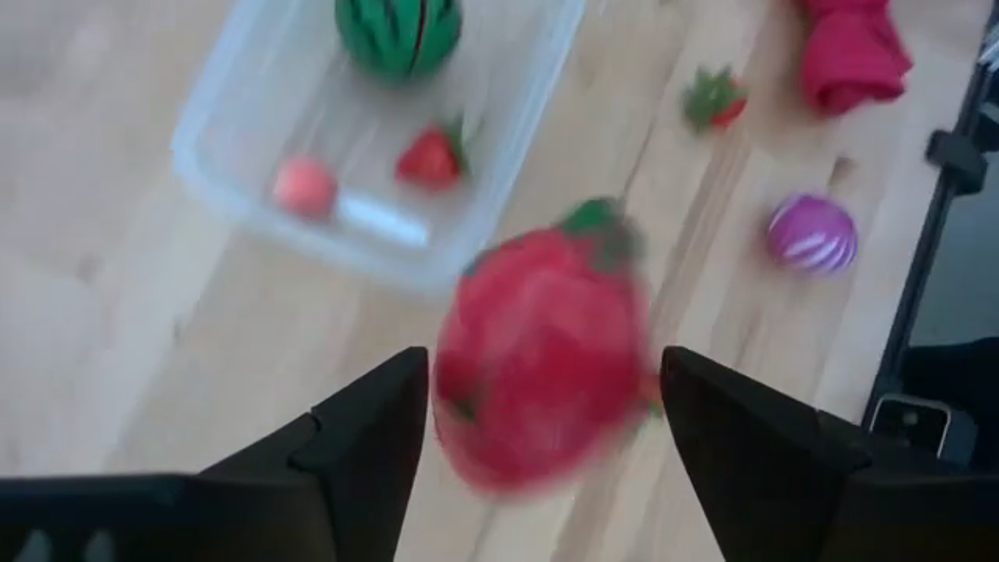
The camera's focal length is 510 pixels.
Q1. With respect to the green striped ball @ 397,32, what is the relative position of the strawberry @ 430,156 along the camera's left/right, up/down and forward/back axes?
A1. 12 mm right, then 52 mm down, then 25 mm forward

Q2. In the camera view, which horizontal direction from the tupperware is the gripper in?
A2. Right

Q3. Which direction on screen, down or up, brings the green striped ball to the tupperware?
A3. Down

